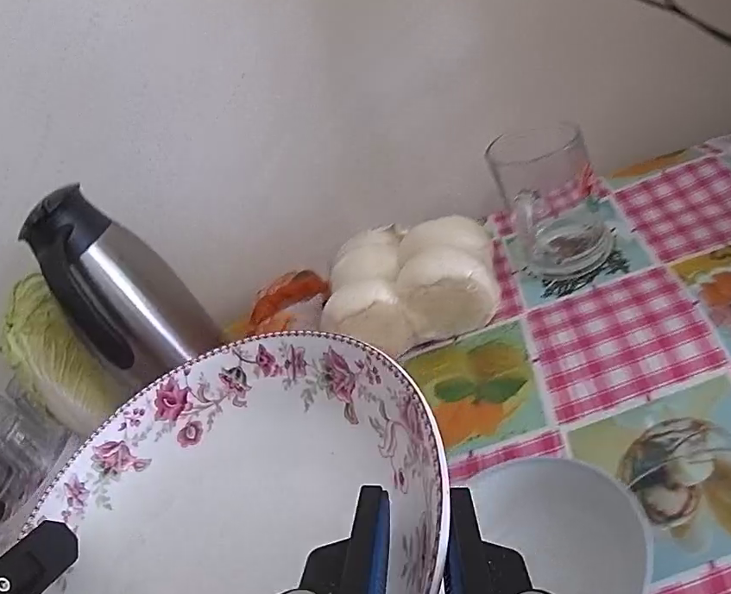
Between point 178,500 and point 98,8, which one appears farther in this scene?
point 98,8

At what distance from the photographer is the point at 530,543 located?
0.784 ft

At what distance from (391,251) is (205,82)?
0.941 feet

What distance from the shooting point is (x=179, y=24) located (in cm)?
49.3

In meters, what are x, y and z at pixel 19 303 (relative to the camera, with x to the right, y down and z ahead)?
(-0.391, -0.005, 0.508)

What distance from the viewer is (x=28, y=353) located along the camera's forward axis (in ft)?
1.665

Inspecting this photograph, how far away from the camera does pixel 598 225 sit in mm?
410

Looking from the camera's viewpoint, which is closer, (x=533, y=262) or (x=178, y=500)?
(x=178, y=500)

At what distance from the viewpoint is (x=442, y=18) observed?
48.9 centimetres

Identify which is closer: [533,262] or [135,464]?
[135,464]

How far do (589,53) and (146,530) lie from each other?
22.55 inches

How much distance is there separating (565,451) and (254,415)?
20.6cm

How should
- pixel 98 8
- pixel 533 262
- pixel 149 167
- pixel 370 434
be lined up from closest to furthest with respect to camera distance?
1. pixel 370 434
2. pixel 533 262
3. pixel 98 8
4. pixel 149 167

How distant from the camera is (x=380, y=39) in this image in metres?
0.505

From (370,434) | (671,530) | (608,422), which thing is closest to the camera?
(370,434)

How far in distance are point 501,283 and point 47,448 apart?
0.617m

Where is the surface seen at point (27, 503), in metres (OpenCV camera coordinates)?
(-0.460, 0.257, 0.564)

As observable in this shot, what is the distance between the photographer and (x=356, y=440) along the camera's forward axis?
6.22 inches

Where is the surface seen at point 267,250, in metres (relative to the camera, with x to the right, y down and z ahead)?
(-0.121, -0.058, 0.644)

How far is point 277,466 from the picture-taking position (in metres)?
0.174

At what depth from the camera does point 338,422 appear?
0.166m

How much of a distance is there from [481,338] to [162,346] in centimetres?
30.1

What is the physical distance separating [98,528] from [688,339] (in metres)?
0.361
